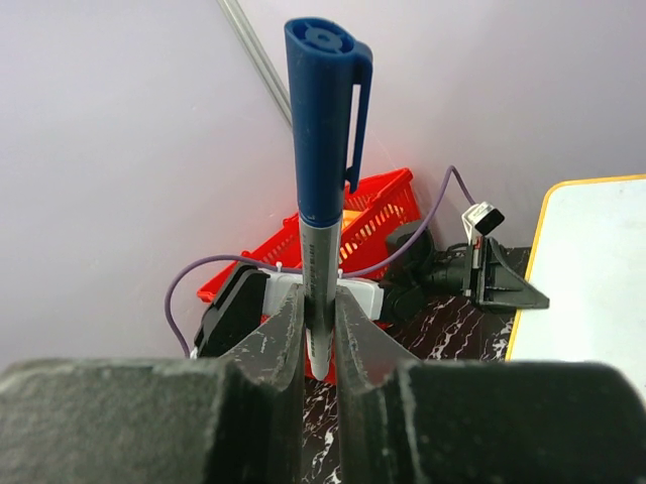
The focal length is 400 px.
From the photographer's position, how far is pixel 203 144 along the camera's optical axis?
2.913 feet

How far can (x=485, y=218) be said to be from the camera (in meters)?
0.578

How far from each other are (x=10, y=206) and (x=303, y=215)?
2.588 ft

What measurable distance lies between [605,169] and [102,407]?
2.482 feet

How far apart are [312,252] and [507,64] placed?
2.127 ft

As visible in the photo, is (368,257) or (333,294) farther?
(368,257)

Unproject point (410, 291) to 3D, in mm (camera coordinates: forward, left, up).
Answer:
(585, -123, -67)

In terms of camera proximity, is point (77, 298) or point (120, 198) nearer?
point (77, 298)

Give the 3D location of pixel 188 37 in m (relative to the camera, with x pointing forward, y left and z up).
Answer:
(0.873, 0.309, 0.465)

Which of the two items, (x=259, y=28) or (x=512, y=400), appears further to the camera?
(x=259, y=28)

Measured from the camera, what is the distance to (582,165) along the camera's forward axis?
2.090 ft

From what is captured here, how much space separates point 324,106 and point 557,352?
498 mm

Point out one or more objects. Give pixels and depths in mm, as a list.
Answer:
- whiteboard [596,272]: 458 mm
- red basket [394,207]: 816 mm
- pen [320,192]: 93 mm

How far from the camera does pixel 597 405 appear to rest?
1.30 inches

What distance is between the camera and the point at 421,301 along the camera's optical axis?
596mm

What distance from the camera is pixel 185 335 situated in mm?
846

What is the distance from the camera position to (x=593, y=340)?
44.4 centimetres

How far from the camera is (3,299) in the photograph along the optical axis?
2.175ft
